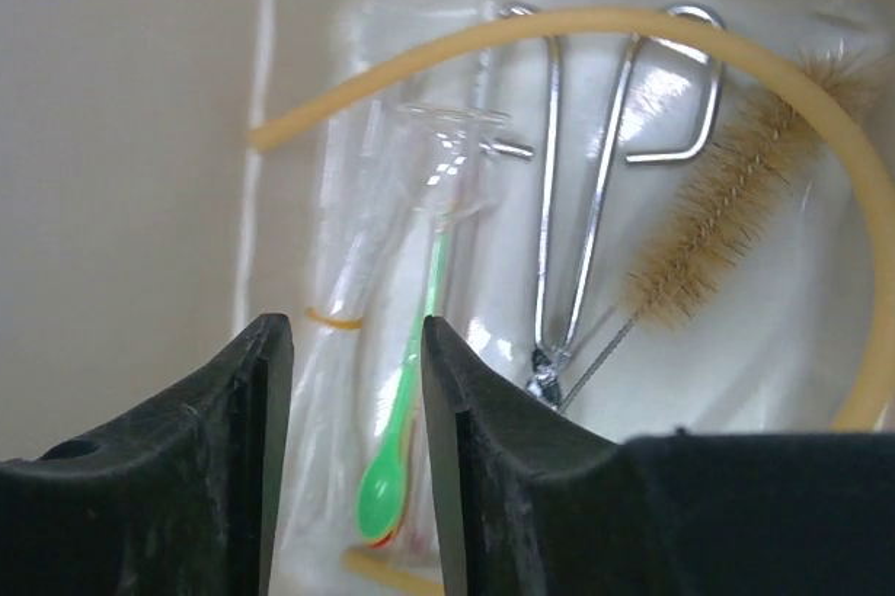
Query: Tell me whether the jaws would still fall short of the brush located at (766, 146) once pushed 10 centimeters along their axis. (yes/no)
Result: No
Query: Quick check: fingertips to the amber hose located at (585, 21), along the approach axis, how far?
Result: 0.096 meters
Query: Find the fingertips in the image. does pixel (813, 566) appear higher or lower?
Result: Lower
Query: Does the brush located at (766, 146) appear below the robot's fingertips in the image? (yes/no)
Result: No
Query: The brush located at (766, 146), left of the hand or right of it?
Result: Right
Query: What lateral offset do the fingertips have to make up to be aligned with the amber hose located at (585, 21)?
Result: Right 0.069 meters
